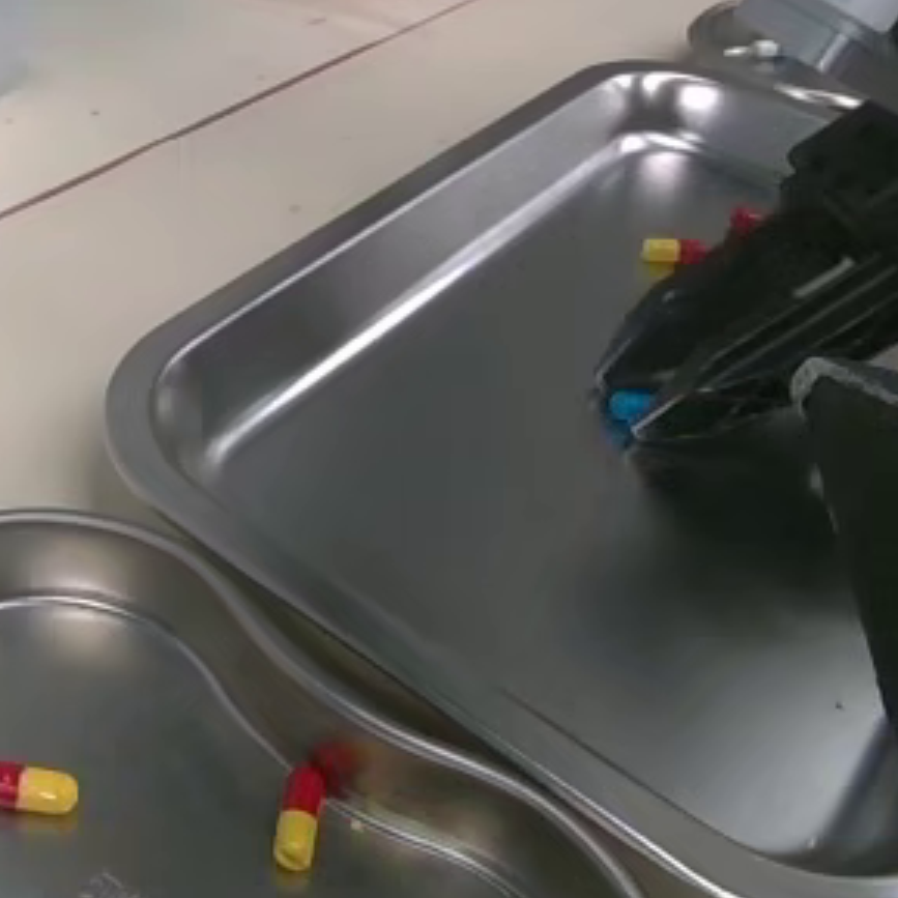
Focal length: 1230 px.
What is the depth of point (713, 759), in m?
0.237
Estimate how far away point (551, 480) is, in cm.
30.3
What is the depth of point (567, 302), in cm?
36.5
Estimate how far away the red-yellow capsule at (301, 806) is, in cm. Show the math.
Actual size ≈ 1.8 cm
Opposite edges: (289, 867), (309, 767)
Size in pixels = √((309 - 289)² + (867 - 767)²) = 102 px
Distance from the camera = focal length · actual size / size in pixels = 1230 · 1.8 / 102 = 21.7 cm
